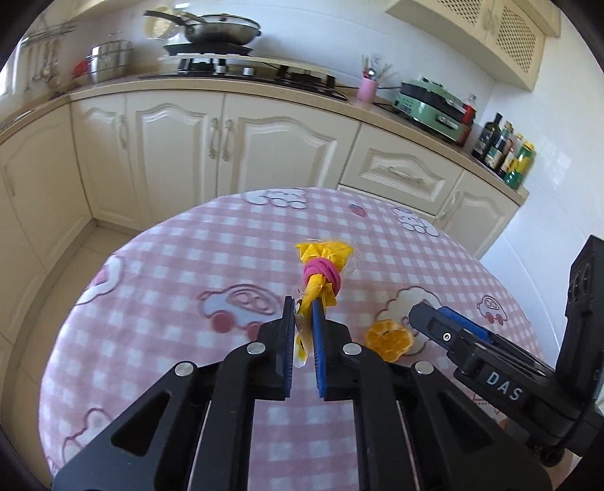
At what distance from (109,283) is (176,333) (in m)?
0.077

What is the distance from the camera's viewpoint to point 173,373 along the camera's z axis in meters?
0.061

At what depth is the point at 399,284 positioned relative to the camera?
22.0 centimetres

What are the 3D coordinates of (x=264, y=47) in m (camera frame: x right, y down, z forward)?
(-0.188, -0.984, 0.832)

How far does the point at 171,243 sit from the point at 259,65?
938mm

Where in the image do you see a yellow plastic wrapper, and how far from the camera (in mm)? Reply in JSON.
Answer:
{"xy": [339, 251], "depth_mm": 157}

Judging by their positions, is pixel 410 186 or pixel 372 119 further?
pixel 410 186

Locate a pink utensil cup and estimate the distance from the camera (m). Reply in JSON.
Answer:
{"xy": [367, 88], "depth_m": 0.834}

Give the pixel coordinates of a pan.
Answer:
(223, 32)

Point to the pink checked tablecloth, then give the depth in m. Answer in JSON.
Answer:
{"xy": [170, 264], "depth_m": 0.172}

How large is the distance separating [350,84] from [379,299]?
3.771 ft

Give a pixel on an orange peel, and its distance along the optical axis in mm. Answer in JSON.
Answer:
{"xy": [386, 338], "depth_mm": 164}

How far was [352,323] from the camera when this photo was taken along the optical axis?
17.7 centimetres

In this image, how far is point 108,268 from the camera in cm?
14.8

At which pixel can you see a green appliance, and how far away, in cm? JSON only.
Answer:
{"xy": [430, 101], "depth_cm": 62.6}

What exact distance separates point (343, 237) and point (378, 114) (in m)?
0.548

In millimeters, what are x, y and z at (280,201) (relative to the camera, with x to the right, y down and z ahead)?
(-25, -51, 268)

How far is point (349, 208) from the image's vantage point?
293 mm

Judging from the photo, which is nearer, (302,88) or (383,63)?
(302,88)

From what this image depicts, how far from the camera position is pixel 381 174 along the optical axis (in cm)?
70.2

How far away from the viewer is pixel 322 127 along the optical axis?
0.616 meters

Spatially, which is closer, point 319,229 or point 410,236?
point 319,229

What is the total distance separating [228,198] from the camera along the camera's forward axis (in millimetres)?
251
